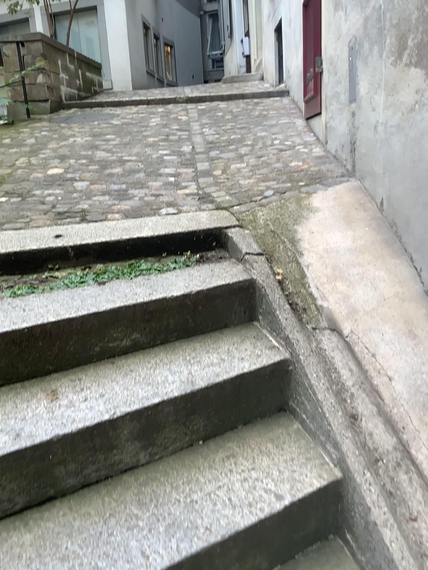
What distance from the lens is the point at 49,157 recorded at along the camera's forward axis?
3551mm

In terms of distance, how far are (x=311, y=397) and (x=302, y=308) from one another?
1.34ft

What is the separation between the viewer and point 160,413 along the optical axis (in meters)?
1.34

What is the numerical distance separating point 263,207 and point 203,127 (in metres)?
2.18

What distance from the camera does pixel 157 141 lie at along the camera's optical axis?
386cm

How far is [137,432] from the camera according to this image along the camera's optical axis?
4.30 ft

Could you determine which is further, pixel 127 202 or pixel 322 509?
pixel 127 202

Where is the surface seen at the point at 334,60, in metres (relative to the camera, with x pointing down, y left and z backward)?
(-1.37, -0.74, -2.97)

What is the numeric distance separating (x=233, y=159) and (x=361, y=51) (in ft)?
3.61

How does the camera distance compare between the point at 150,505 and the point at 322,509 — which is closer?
the point at 150,505

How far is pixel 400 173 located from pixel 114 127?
326 centimetres

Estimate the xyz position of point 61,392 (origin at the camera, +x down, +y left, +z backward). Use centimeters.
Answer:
(30, 42, -134)

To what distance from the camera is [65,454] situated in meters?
1.22

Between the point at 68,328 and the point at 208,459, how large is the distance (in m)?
0.57

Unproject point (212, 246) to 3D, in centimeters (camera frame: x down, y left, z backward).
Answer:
(-17, 1, -211)

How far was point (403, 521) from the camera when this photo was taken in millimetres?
1183

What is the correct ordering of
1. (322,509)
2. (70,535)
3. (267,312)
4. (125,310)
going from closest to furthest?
(70,535), (322,509), (125,310), (267,312)

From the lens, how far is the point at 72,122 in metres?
4.84

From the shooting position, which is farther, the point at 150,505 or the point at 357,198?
the point at 357,198

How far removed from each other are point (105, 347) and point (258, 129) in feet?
9.60

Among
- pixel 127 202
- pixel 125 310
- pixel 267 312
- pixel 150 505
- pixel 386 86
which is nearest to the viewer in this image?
pixel 150 505

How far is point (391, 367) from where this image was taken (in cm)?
140

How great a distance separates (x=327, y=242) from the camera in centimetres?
198
